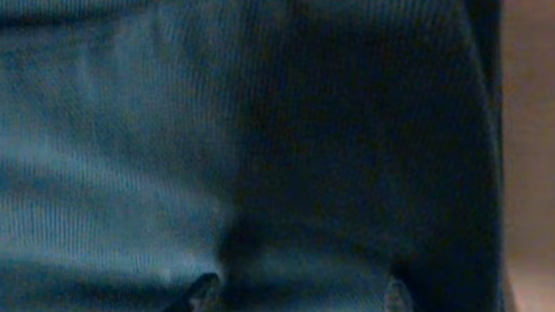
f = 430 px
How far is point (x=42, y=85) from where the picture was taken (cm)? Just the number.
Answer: 10
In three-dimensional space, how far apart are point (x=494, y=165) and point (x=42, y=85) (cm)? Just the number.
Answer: 11
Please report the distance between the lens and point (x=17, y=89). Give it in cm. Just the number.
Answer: 11
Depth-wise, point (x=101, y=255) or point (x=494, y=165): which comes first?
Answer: point (x=494, y=165)
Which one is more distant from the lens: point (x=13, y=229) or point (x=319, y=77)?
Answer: point (x=13, y=229)
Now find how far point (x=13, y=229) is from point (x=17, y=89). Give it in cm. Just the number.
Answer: 4
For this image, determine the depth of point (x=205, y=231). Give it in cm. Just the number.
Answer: 11
